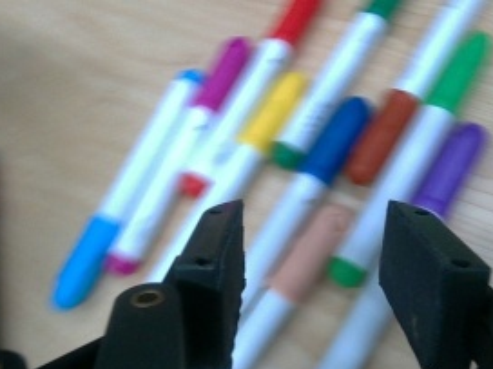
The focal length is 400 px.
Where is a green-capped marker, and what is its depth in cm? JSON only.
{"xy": [365, 33], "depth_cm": 19.3}
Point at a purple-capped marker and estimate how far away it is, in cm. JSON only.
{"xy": [365, 326], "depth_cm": 15.6}
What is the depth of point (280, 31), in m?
0.201
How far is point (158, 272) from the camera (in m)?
0.180
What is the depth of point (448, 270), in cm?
7.2
